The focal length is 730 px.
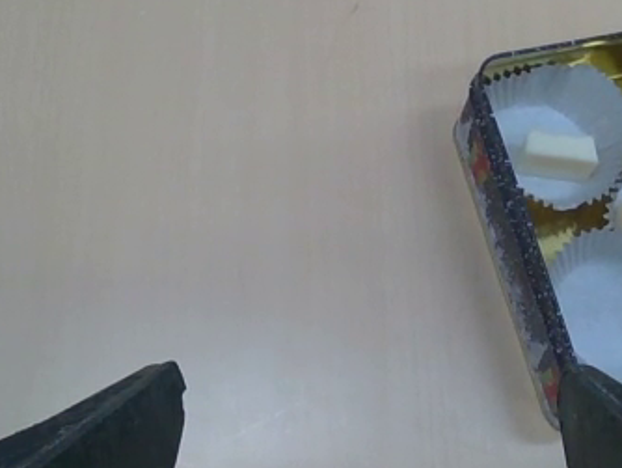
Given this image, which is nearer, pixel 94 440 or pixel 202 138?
pixel 94 440

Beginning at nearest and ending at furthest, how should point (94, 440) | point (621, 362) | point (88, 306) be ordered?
point (94, 440)
point (621, 362)
point (88, 306)

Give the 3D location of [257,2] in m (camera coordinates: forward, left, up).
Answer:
(0.395, 0.026, 0.119)

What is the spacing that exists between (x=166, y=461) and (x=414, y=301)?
0.707 ft

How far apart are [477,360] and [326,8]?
199mm

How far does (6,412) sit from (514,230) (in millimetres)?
235

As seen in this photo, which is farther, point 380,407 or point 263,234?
point 263,234

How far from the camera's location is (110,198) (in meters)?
0.360

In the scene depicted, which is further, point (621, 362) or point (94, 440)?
point (621, 362)

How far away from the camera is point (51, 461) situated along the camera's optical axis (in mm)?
97

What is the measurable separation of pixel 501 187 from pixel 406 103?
0.082m

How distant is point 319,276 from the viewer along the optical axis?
347 millimetres

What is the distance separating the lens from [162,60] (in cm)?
38.3

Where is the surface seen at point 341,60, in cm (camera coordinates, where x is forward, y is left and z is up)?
(38.4, -1.7, 8.8)

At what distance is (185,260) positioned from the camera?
350mm

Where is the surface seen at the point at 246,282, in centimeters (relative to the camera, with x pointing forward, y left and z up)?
(34.6, 2.9, -2.3)

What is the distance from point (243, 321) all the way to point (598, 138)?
0.191 m

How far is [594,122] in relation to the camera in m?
0.348

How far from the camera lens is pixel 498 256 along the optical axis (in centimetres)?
34.1

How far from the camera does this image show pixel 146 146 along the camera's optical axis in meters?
0.368

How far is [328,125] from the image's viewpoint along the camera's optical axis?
37.2 centimetres

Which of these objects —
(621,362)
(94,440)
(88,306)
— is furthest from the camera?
(88,306)

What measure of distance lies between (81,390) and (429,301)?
0.162 m
